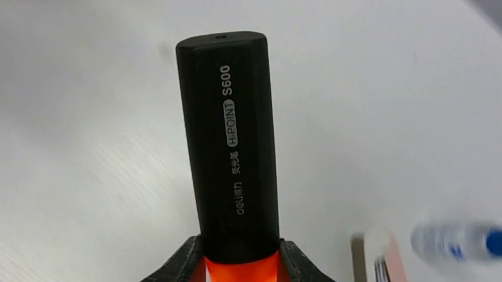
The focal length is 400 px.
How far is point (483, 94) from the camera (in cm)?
41.2
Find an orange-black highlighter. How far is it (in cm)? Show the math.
Pixel: (229, 169)
Opposite edges: (192, 179), (275, 170)
Apparent size = sqrt((275 - 192)**2 + (179 - 170)**2) = 83 px
Actual size ~ 2.6 cm
Distance from the camera = focal length * actual size / apparent size = 400 * 2.6 / 83 = 12.5 cm
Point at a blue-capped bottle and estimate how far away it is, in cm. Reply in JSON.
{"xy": [481, 242], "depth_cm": 30.0}
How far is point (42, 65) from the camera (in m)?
0.346
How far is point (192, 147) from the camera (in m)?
0.117
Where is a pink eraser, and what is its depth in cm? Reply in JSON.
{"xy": [382, 267], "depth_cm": 34.9}
